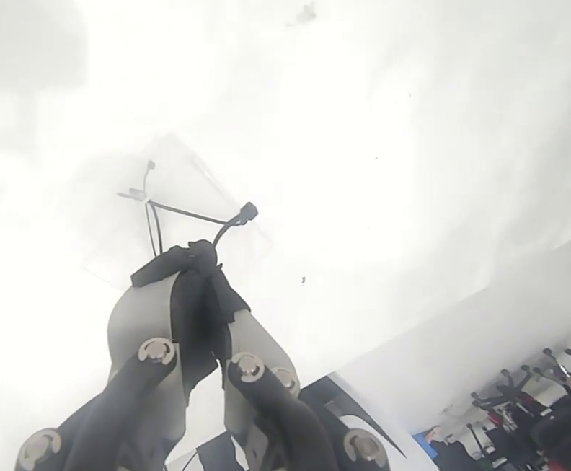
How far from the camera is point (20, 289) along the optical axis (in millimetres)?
185

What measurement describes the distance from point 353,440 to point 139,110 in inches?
7.57

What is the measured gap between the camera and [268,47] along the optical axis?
21.1 centimetres

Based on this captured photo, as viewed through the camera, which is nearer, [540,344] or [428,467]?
[428,467]

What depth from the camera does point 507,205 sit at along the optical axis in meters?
0.44

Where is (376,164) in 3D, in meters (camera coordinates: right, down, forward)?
(0.068, -0.054, 0.304)

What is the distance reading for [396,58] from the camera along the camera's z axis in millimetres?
264

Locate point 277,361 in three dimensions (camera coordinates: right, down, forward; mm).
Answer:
(-3, 38, 93)

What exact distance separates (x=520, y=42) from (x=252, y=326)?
0.33 meters

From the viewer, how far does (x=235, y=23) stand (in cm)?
19.5

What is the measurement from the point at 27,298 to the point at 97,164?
0.369ft

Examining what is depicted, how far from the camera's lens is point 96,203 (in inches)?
7.55

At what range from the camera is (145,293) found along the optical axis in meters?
0.10

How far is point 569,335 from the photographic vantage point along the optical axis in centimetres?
361.0

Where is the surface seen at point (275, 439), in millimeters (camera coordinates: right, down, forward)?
(-2, 48, 70)

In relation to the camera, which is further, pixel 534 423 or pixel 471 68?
pixel 534 423

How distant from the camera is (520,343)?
3.21m

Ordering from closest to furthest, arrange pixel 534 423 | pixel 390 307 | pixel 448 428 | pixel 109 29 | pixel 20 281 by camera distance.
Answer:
pixel 109 29
pixel 20 281
pixel 390 307
pixel 534 423
pixel 448 428

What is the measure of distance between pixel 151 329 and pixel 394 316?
41.8cm

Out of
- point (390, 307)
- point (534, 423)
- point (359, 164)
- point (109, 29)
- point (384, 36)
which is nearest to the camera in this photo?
point (109, 29)

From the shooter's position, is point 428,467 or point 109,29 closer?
point 109,29

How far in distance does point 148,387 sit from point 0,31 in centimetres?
17.9

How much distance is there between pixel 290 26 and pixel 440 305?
0.42 meters
